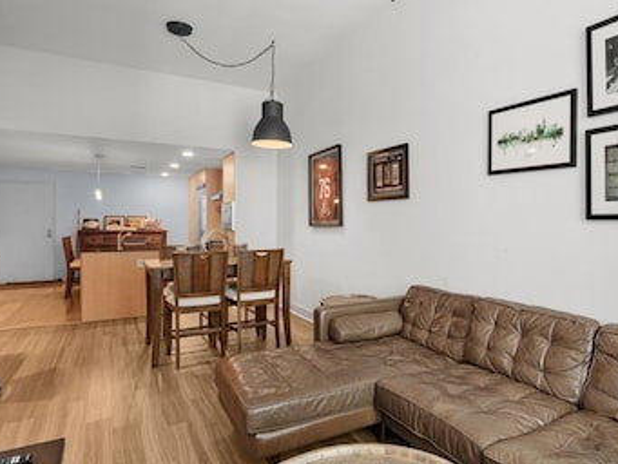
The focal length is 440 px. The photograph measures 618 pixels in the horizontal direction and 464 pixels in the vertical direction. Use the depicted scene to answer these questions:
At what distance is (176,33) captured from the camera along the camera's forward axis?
14.1 ft

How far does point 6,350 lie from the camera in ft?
14.5

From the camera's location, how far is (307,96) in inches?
197

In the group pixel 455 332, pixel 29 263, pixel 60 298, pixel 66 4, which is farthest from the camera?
pixel 29 263

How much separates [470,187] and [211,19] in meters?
2.75

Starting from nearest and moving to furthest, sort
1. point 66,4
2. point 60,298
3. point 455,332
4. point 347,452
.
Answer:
point 347,452, point 455,332, point 66,4, point 60,298

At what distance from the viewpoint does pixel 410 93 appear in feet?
11.0

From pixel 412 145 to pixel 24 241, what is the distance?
27.1 feet

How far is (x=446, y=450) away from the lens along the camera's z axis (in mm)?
1698

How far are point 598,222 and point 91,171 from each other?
893 centimetres

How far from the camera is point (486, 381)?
203 centimetres

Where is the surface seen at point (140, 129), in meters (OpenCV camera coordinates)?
(-1.78, -1.13, 5.26)

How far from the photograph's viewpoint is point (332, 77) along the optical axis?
14.8 feet

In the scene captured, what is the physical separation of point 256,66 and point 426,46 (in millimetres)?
2435

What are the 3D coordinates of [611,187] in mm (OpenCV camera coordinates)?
(1461, -212, 1883)

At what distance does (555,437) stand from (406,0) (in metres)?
3.18

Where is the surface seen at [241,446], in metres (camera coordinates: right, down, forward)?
(-0.29, 1.02, 2.12)

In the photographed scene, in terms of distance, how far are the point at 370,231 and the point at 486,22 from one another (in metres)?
1.91

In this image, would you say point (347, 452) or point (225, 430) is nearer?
point (347, 452)

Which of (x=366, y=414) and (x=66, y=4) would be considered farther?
(x=66, y=4)

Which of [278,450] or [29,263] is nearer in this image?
[278,450]

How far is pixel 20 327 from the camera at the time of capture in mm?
5305

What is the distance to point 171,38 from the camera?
4.45 metres
